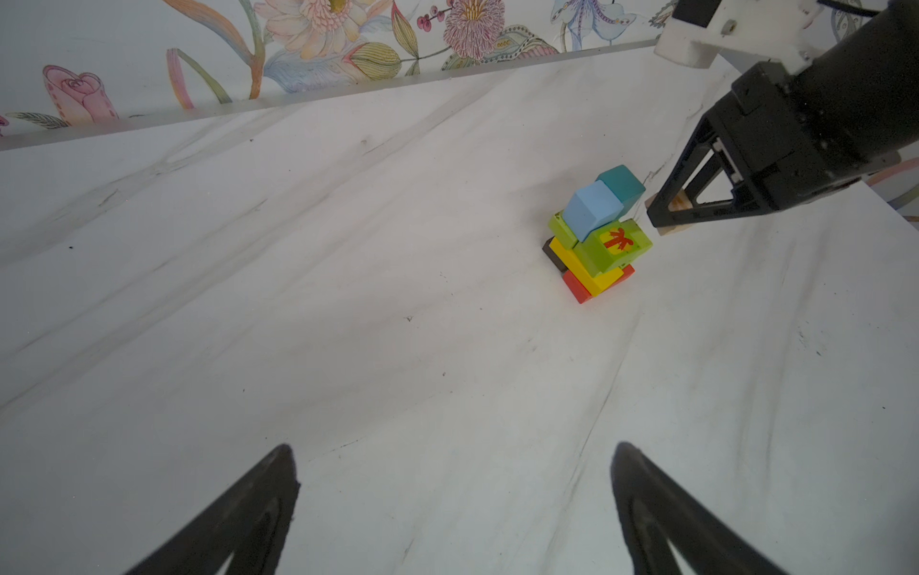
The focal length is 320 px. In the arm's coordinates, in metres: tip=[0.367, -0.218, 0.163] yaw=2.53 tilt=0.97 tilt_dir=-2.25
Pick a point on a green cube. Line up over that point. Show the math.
Green cube: pixel (614, 243)
Spot straight below the gripper: (429, 469)
Gap right in the picture ≈ 0.136 m
Gap up in the picture ≈ 0.143 m
Picture right, in the arm's axes = (cos(yaw), sin(yaw)) = (cos(2.53), sin(2.53)) = (-0.819, 0.574)
Picture up, in the arm's axes = (-sin(yaw), cos(yaw)) = (-0.574, -0.819)
Move = gap right × picture right + gap up × picture up = 0.136 × (-0.819, 0.574) + 0.143 × (-0.574, -0.819) = (-0.193, -0.039) m
Goal = tip + move = (0.367, -0.218) + (-0.193, -0.039) = (0.174, -0.257) m
Distance to move = √((-0.193)² + (-0.039)²) = 0.197 m
Lined up already (within 0.02 m)? 0.197 ≥ 0.02, so no
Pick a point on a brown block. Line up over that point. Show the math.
Brown block: pixel (552, 254)
Spot straight below the gripper: (429, 469)
Gap right in the picture ≈ 0.112 m
Gap up in the picture ≈ 0.170 m
Picture right, in the arm's axes = (cos(yaw), sin(yaw)) = (cos(2.53), sin(2.53)) = (-0.819, 0.574)
Picture up, in the arm's axes = (-sin(yaw), cos(yaw)) = (-0.574, -0.819)
Move = gap right × picture right + gap up × picture up = 0.112 × (-0.819, 0.574) + 0.170 × (-0.574, -0.819) = (-0.189, -0.075) m
Goal = tip + move = (0.367, -0.218) + (-0.189, -0.075) = (0.178, -0.293) m
Distance to move = √((-0.189)² + (-0.075)²) = 0.203 m
Lined up already (within 0.02 m)? 0.203 ≥ 0.02, so no
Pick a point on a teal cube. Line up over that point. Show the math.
Teal cube: pixel (621, 183)
Spot straight below the gripper: (429, 469)
Gap right in the picture ≈ 0.148 m
Gap up in the picture ≈ 0.192 m
Picture right, in the arm's axes = (cos(yaw), sin(yaw)) = (cos(2.53), sin(2.53)) = (-0.819, 0.574)
Picture up, in the arm's axes = (-sin(yaw), cos(yaw)) = (-0.574, -0.819)
Move = gap right × picture right + gap up × picture up = 0.148 × (-0.819, 0.574) + 0.192 × (-0.574, -0.819) = (-0.231, -0.072) m
Goal = tip + move = (0.367, -0.218) + (-0.231, -0.072) = (0.136, -0.290) m
Distance to move = √((-0.231)² + (-0.072)²) = 0.242 m
Lined up already (within 0.02 m)? 0.242 ≥ 0.02, so no
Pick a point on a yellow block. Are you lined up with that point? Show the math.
Yellow block: pixel (596, 281)
Spot straight below the gripper: (429, 469)
Gap right in the picture ≈ 0.137 m
Gap up in the picture ≈ 0.132 m
Picture right, in the arm's axes = (cos(yaw), sin(yaw)) = (cos(2.53), sin(2.53)) = (-0.819, 0.574)
Picture up, in the arm's axes = (-sin(yaw), cos(yaw)) = (-0.574, -0.819)
Move = gap right × picture right + gap up × picture up = 0.137 × (-0.819, 0.574) + 0.132 × (-0.574, -0.819) = (-0.188, -0.029) m
Goal = tip + move = (0.367, -0.218) + (-0.188, -0.029) = (0.179, -0.247) m
Distance to move = √((-0.188)² + (-0.029)²) = 0.190 m
Lined up (within 0.02 m)? 0.190 ≥ 0.02, so no
